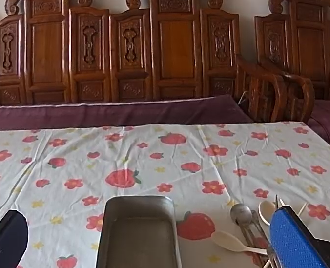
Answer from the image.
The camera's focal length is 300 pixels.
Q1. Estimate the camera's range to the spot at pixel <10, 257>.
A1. About 9.2 centimetres

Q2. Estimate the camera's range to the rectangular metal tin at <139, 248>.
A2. About 49.0 centimetres

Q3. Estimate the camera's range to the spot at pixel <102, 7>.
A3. About 152.1 centimetres

